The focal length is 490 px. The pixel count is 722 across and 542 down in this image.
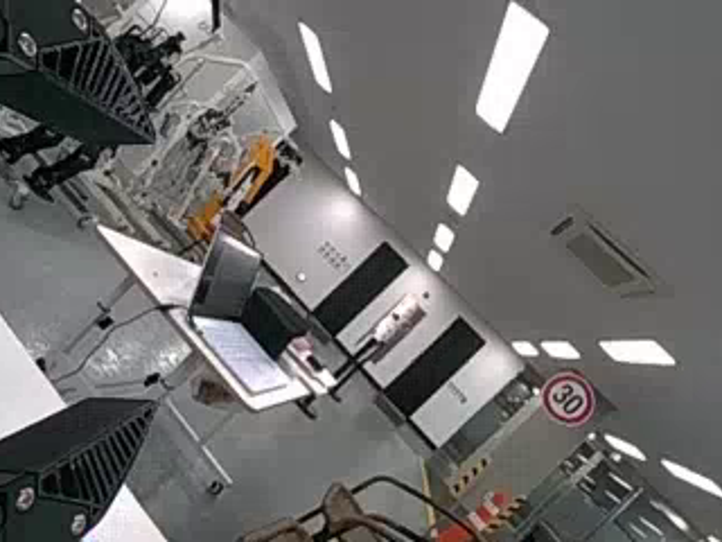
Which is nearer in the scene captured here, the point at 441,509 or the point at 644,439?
the point at 441,509

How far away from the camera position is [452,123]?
4350 millimetres

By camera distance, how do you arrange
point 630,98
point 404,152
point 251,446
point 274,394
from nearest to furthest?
point 274,394, point 630,98, point 251,446, point 404,152

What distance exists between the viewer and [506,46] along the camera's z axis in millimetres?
2906

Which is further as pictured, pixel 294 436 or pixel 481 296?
pixel 481 296

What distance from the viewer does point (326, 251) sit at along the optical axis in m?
9.145

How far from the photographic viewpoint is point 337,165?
28.756 feet

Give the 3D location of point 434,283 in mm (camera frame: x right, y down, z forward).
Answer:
(1398, 238, 9606)

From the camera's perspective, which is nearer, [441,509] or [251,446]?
[441,509]

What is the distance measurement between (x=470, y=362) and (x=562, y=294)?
15.087 ft

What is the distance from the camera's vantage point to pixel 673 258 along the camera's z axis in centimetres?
337.9

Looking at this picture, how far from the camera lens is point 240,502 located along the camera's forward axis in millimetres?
2237

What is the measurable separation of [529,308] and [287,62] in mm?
4606

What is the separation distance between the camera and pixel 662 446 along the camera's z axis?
6700 millimetres

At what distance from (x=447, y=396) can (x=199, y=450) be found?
807.4 cm

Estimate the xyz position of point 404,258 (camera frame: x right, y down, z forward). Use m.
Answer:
(0.810, -0.236, 9.327)

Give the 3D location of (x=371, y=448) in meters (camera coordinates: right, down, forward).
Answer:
(0.106, 2.020, 5.605)

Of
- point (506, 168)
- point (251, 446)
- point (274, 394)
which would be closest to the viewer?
point (274, 394)

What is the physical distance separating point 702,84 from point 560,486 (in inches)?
347.43

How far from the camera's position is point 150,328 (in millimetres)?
2934

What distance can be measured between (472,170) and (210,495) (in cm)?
374.5

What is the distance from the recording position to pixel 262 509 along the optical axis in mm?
2386

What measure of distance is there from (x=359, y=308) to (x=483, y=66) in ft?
20.430
